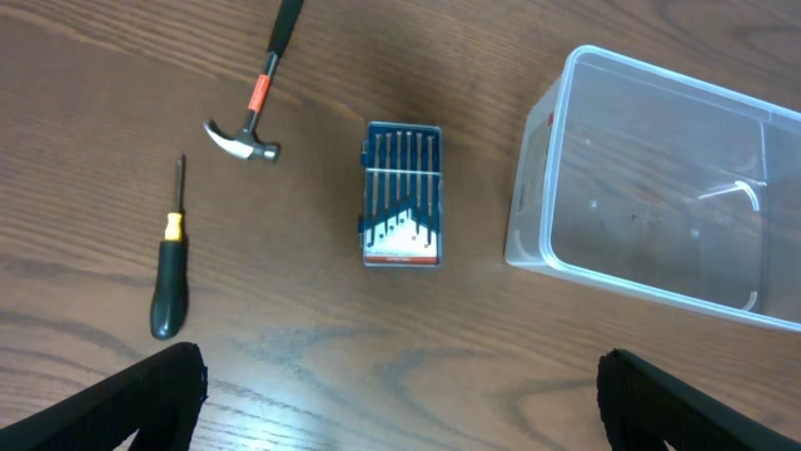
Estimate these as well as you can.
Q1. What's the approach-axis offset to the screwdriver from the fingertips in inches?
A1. About 7.4 inches.

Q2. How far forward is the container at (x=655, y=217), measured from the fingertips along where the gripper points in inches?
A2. About 12.1 inches.

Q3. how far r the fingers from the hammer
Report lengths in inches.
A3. About 12.1 inches.

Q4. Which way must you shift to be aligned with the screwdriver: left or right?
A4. Left.

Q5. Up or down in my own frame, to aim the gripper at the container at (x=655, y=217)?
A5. Down.

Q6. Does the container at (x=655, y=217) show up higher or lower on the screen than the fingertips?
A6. Higher.

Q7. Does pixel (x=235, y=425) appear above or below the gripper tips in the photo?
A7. Below.

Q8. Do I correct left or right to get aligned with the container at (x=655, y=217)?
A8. Right.

